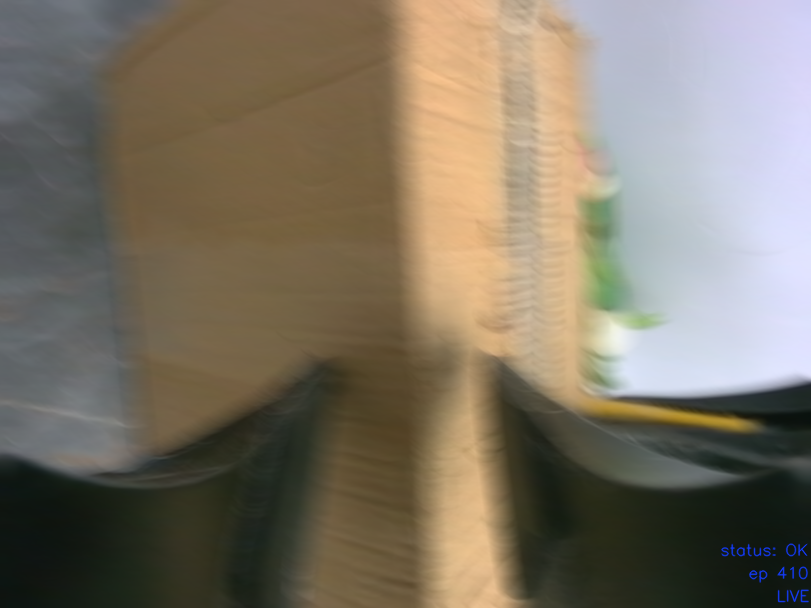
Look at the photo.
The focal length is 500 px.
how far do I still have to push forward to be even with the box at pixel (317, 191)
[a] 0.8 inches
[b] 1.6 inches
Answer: [b] 1.6 inches
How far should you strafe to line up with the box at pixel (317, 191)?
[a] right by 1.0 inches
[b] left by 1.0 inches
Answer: [b] left by 1.0 inches
